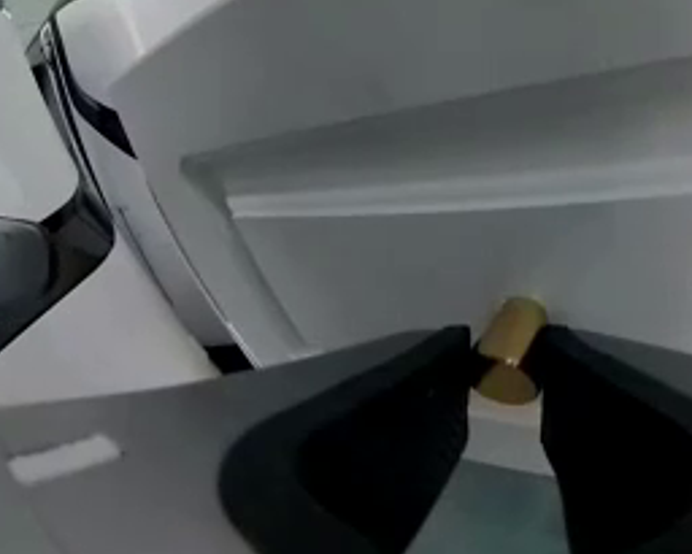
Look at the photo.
(1) If I'm looking through this camera, how far away is the spot at column 258, row 393?
Solution: About 0.079 m
(2) In three-dimensional space, how far apart are the brass knob near column 509, row 347 and the spot at column 614, row 44?
Solution: About 0.075 m
